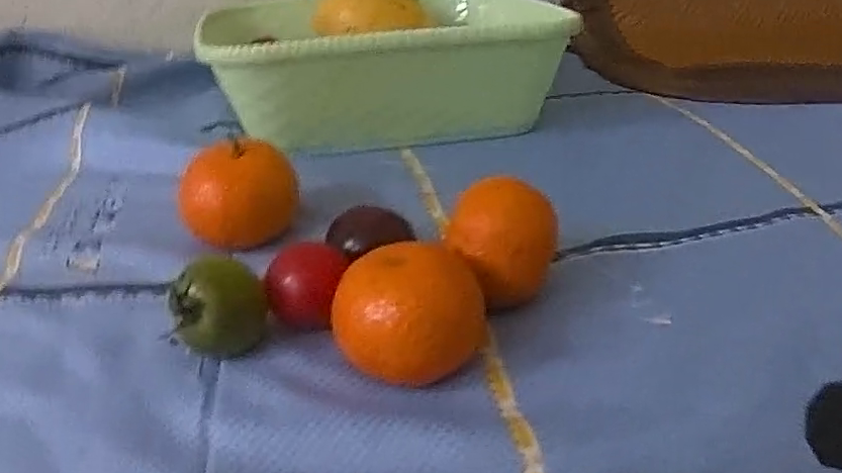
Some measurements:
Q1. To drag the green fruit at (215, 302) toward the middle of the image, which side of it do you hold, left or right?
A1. right

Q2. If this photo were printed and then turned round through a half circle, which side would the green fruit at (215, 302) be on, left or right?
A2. right

